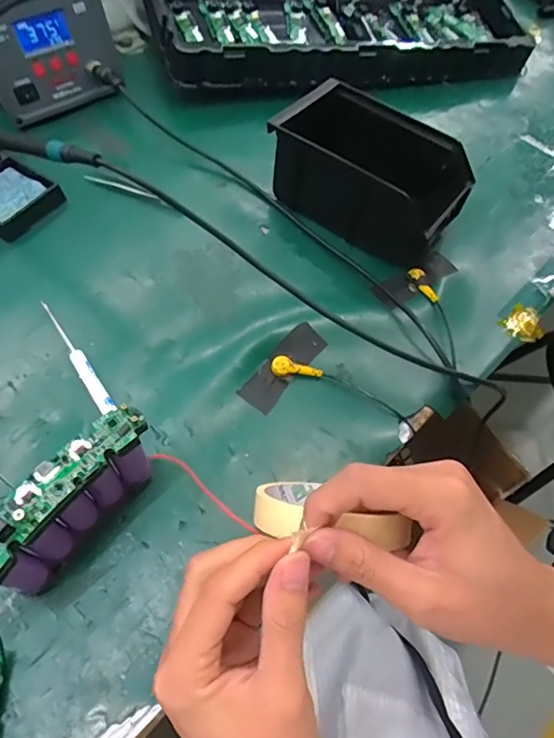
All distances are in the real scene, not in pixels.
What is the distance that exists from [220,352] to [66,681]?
23.7cm

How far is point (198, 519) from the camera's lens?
0.34 metres

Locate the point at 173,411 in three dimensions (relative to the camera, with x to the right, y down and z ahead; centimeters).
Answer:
(-7.8, 3.2, 38.0)

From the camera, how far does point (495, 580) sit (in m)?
0.22

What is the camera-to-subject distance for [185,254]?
1.516 ft

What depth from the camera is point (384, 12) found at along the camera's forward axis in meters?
0.68

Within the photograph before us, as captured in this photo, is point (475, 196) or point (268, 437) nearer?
point (268, 437)

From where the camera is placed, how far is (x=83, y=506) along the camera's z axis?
32.4 centimetres

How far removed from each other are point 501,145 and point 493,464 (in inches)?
21.37

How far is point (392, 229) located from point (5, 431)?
34.8 centimetres

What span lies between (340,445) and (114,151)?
393 mm

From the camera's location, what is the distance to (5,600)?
0.31m

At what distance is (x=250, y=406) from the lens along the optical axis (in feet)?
1.28

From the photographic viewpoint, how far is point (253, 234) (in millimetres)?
474

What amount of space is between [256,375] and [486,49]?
545 mm

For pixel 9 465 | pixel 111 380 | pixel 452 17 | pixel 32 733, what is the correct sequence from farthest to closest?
pixel 452 17, pixel 111 380, pixel 9 465, pixel 32 733

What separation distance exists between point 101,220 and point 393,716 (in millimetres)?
508

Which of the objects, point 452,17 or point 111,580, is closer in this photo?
point 111,580

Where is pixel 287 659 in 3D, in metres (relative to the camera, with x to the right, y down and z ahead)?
(0.004, 0.123, 0.215)

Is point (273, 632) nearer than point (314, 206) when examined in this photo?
Yes

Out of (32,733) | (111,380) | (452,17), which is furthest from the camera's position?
(452,17)

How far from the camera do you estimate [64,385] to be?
1.272 ft

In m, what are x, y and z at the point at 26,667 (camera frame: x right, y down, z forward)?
(-0.147, 0.176, 0.297)
